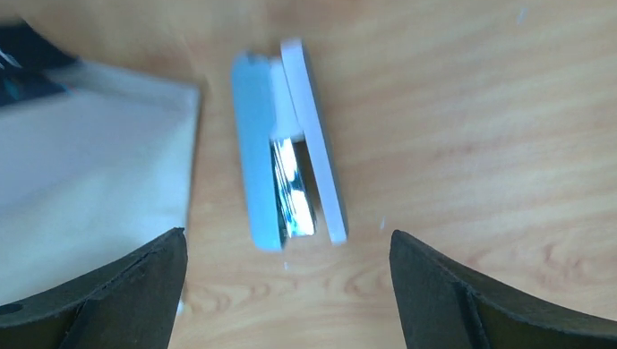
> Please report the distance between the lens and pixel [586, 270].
Estimated at 0.223 meters.
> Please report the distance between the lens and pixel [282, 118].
Estimated at 0.191 meters.
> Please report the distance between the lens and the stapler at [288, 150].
Estimated at 0.196 meters.
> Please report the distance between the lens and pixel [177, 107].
Estimated at 0.206 meters.
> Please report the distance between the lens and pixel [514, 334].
Estimated at 0.067 meters.
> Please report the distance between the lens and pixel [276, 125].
Estimated at 0.192 meters.
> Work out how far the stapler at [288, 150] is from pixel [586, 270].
Approximately 0.182 meters.
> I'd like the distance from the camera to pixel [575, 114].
The camera is 0.201 meters from pixel [575, 114].
